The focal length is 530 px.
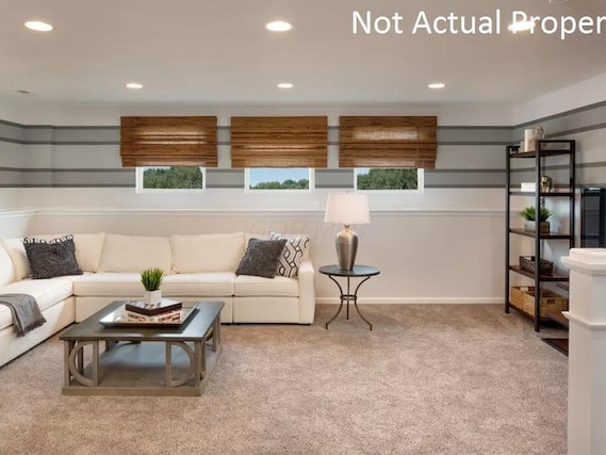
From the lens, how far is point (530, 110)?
219 inches

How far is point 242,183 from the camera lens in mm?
6001

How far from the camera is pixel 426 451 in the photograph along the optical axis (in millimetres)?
2579

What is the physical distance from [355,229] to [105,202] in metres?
2.85

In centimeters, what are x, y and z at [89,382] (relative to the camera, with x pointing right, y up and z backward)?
(-133, -96, -329)

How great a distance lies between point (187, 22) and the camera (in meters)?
2.98

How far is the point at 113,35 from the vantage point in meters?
3.23

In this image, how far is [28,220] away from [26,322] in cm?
231

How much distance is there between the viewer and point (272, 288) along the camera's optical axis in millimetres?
4966

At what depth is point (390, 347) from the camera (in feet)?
14.0

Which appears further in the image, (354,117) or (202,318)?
(354,117)

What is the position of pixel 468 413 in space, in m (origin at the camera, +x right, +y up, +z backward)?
(0.93, -1.05, -3.01)

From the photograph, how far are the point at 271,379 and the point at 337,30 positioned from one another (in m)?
2.25

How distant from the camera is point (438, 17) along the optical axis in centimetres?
289

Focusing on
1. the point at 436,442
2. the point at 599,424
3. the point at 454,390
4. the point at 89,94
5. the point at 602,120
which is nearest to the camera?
the point at 599,424

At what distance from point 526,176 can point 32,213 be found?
214 inches

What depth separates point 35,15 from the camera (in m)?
2.85

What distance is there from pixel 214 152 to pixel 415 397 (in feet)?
12.0

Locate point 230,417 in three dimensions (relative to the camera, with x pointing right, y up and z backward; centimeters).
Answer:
(-40, -106, -295)

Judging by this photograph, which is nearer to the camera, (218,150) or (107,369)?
(107,369)

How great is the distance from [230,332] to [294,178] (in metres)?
2.10

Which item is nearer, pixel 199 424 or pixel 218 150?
pixel 199 424

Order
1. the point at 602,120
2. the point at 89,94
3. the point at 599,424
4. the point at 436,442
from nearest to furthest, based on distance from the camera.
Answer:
the point at 599,424, the point at 436,442, the point at 602,120, the point at 89,94
